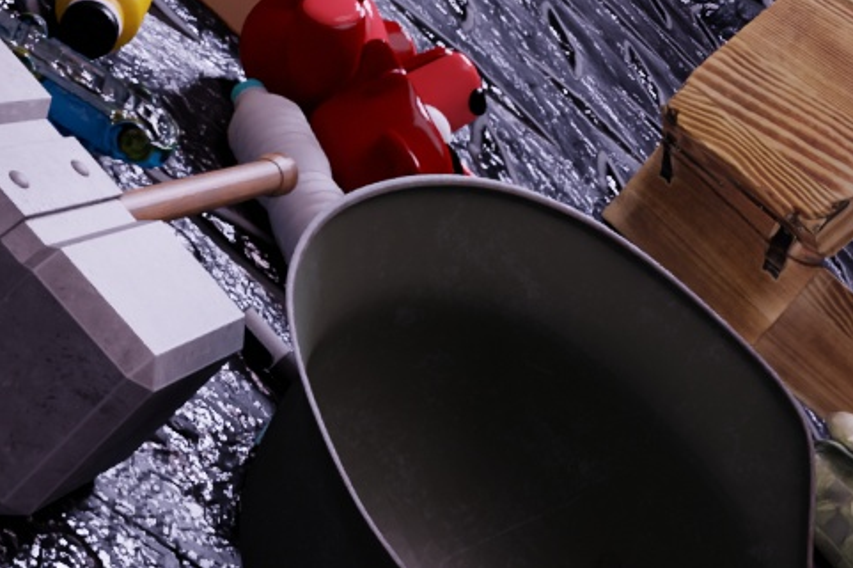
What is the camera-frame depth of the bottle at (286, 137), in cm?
87.2
